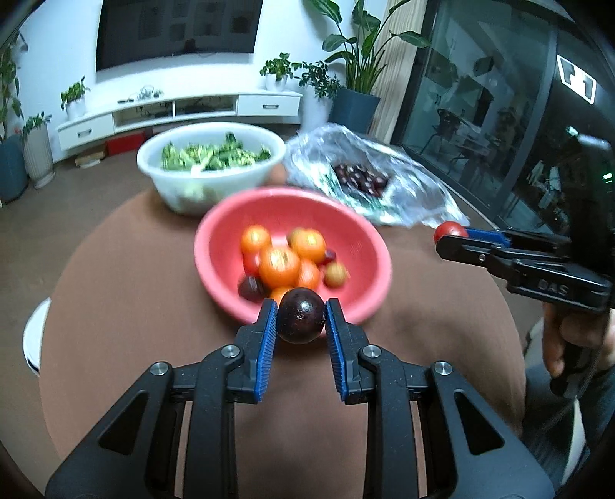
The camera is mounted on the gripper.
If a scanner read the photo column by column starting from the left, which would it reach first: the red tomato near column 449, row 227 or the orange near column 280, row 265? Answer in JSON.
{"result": "the orange"}
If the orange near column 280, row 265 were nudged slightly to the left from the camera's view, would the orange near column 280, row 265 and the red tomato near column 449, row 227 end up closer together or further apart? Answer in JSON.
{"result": "further apart"}
